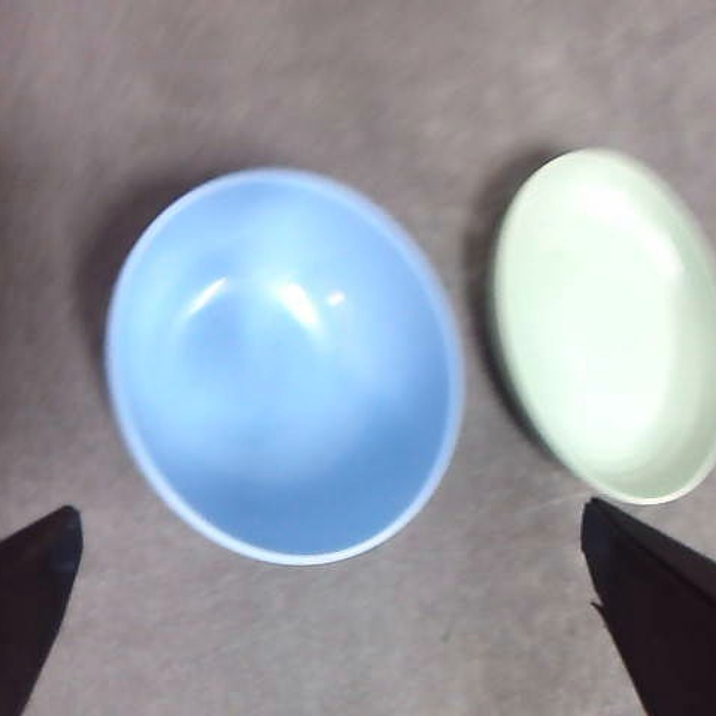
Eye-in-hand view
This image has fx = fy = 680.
Input: How far apart are the fingertips and the bowl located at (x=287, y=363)? Answer in centimetres. Round it.
Output: Distance is 17 cm.
Input: In order to align with the plate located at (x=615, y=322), should the arm translate left or right?
Output: right
Input: How much approach distance remains between the fingertips and the plate? Answer in centimetres. Round it.
Output: Roughly 28 cm.
